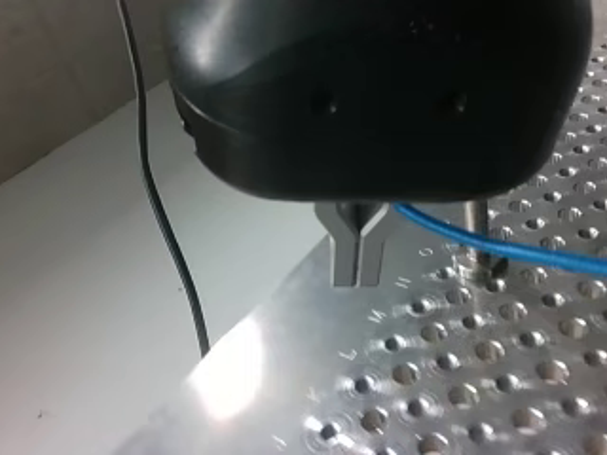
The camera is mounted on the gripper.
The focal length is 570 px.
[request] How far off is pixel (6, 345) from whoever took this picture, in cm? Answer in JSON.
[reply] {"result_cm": 139}
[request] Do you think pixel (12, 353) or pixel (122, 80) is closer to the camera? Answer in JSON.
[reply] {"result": "pixel (12, 353)"}
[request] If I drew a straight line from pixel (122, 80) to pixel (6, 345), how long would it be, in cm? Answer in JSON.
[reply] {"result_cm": 163}
